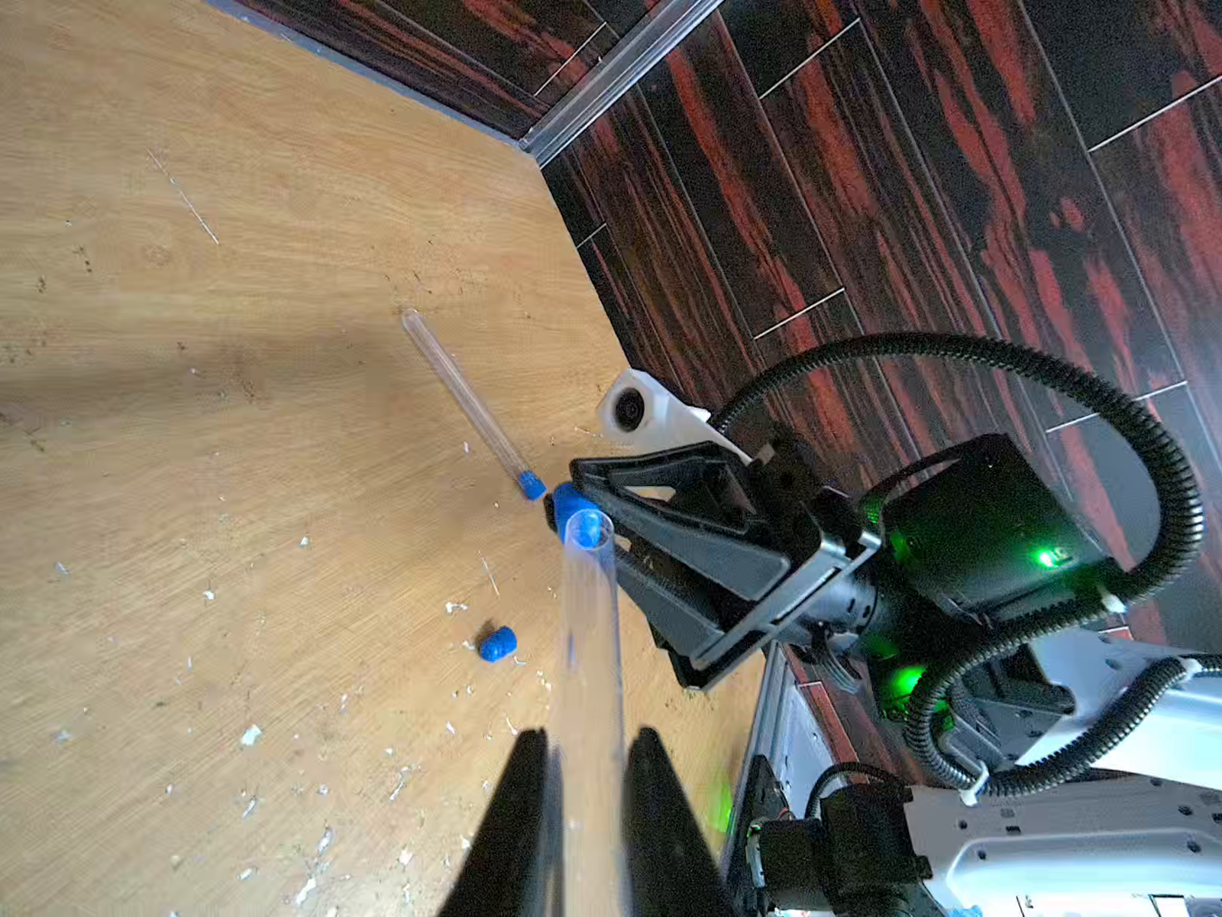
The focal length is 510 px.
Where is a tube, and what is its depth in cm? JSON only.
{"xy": [593, 769], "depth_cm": 8.0}
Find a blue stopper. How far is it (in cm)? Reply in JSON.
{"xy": [496, 647], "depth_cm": 31.9}
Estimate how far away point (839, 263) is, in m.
0.595
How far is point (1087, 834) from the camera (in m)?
0.339
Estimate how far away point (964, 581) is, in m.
0.189
